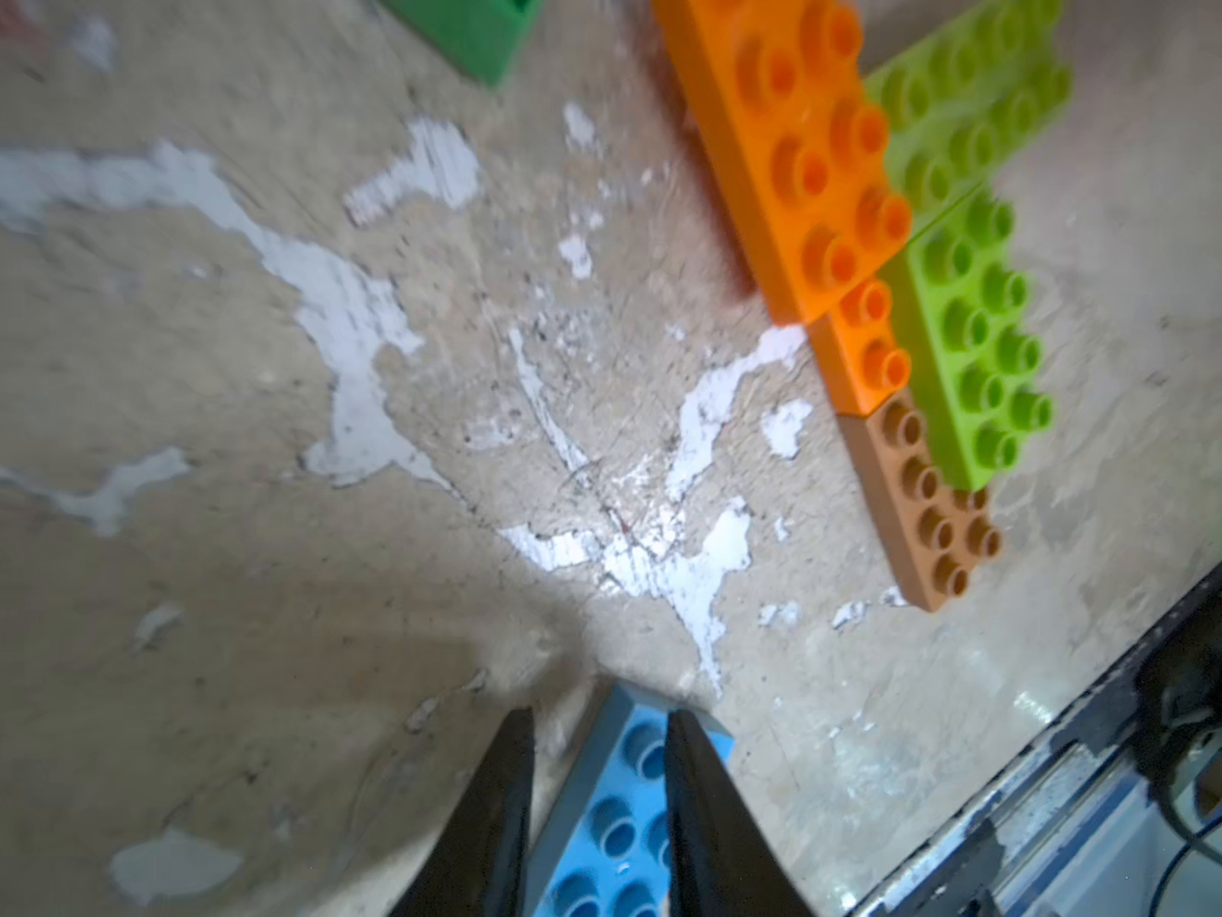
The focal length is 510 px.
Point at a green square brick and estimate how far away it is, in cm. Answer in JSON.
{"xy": [959, 300], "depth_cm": 11.8}
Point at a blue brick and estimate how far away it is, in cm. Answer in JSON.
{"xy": [603, 854], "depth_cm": 10.7}
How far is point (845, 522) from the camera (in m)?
0.14
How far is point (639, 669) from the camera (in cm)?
11.8
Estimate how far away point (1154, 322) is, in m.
0.20
